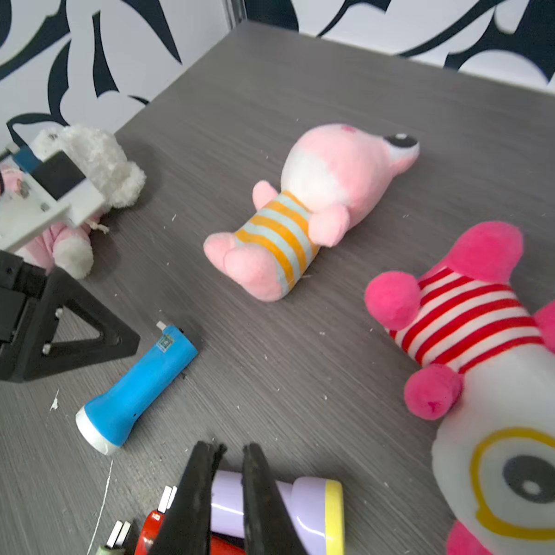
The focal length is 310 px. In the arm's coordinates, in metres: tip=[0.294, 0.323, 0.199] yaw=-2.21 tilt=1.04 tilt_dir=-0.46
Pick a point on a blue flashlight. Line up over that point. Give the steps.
Blue flashlight: pixel (106, 419)
Spot straight below the gripper: (301, 476)
Gap right in the picture: about -0.157 m
Gap up in the picture: about 0.037 m
Picture right, in the arm's axes = (cos(yaw), sin(yaw)) = (cos(-2.21), sin(-2.21)) = (-0.597, -0.803)
Picture up, in the arm's axes = (-sin(yaw), cos(yaw)) = (0.803, -0.597)
Move = gap right * picture right + gap up * picture up = -0.157 * (-0.597, -0.803) + 0.037 * (0.803, -0.597) = (0.123, 0.104) m
New position = tip + move = (0.294, 0.323) + (0.123, 0.104) = (0.417, 0.427) m
Distance to move = sqrt(0.123^2 + 0.104^2) = 0.161 m
Lined up to begin with (within 0.02 m)? 0.161 >= 0.02, so no
